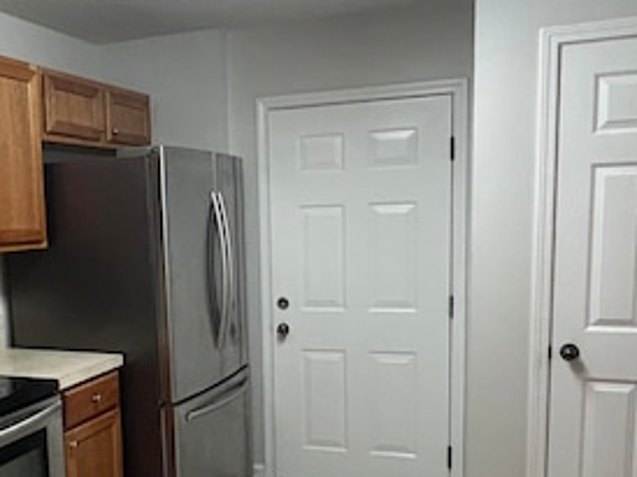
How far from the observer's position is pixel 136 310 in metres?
2.83

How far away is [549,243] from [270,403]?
5.55ft

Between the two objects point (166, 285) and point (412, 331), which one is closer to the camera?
point (166, 285)

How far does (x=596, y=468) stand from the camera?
2782 mm

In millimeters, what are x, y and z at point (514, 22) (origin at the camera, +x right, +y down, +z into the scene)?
(661, -742, 2788)

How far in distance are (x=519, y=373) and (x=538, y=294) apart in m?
0.31

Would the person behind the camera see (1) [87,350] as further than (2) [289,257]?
No

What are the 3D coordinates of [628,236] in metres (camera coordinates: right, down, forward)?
(1.05, 0.01, 2.74)

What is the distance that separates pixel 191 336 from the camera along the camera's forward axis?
117 inches

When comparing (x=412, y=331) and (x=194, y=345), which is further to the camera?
(x=412, y=331)

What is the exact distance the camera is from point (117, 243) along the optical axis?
9.28ft

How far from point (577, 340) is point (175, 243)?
155 centimetres

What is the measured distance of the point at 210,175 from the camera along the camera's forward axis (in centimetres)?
319

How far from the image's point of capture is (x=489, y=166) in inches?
111

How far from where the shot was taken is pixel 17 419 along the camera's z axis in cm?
215

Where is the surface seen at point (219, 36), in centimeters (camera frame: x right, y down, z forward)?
(-52, -101, 374)

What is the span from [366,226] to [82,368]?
1.60m

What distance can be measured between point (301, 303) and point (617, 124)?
1.63 metres

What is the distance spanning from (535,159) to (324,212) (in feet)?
3.83

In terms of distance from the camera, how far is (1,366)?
2659mm

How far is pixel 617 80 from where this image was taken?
2727mm
